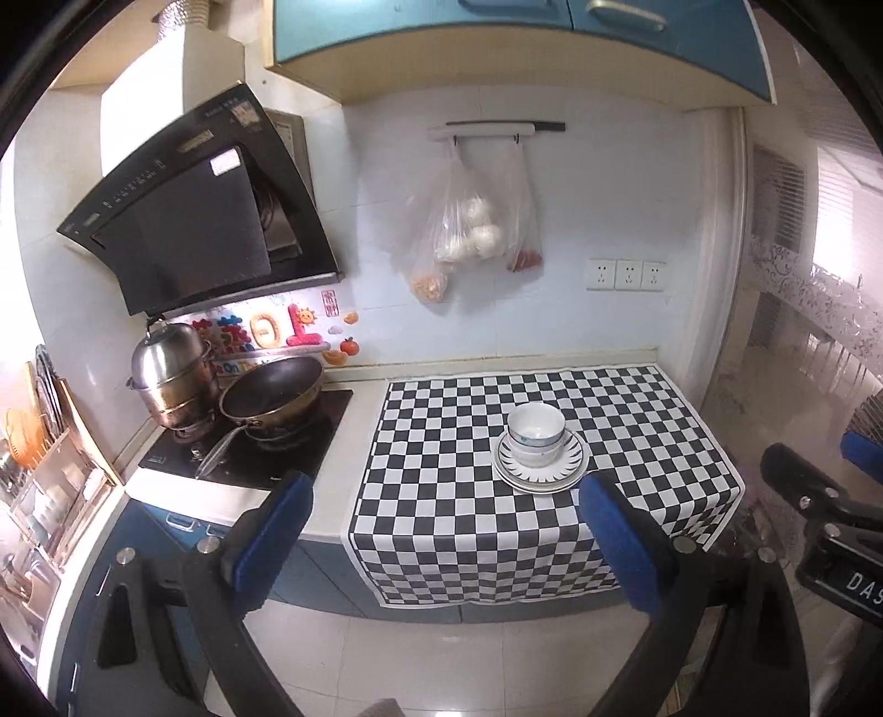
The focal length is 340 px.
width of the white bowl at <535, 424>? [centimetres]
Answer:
Probably around 11.0 cm.
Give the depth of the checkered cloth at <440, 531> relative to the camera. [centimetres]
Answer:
57.7 cm.
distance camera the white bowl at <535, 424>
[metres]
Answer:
0.629 m from the camera.
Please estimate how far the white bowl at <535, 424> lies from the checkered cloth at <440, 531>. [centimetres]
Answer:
I get 26.9 cm.
